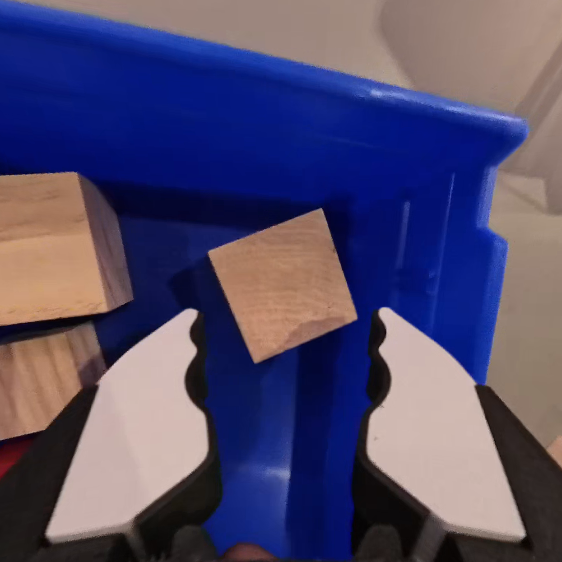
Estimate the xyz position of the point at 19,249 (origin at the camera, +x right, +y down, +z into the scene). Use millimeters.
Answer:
(-92, -9, 135)

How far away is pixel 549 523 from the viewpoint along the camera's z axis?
0.05 metres

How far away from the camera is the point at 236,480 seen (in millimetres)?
207

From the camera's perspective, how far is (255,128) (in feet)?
0.42

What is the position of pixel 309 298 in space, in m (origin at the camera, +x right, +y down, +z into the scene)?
(0.013, 0.009, 0.157)

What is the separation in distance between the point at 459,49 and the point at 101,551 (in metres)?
0.27

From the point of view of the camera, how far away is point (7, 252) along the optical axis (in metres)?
0.14

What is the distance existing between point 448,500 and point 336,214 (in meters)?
0.17

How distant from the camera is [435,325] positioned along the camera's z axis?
14.0 cm

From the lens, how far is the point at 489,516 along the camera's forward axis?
55 millimetres

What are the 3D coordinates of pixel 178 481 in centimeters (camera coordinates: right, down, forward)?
(-1.9, 3.7, 6.2)

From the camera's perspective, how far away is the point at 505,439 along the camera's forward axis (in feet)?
0.23

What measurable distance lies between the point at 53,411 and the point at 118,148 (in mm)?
110

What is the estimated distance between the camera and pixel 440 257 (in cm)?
14.0

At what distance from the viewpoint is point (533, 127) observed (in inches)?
9.17
